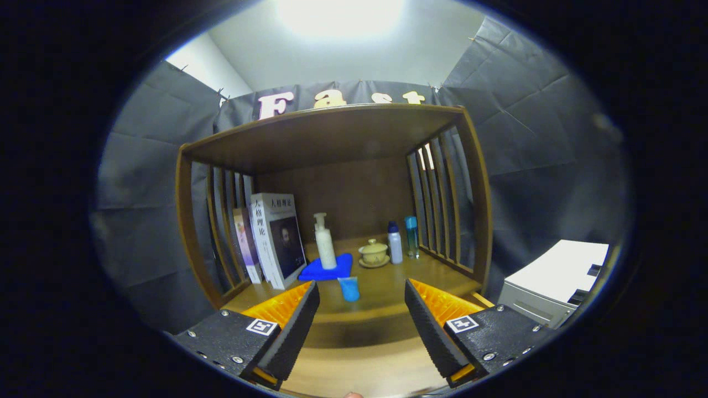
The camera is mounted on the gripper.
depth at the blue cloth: 44 cm
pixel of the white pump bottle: <324, 243>
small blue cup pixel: <349, 288>
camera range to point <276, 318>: 8 cm
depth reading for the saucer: 45 cm
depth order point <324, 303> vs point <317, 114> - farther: Point <324, 303>
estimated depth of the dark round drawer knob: No dark round drawer knob visible
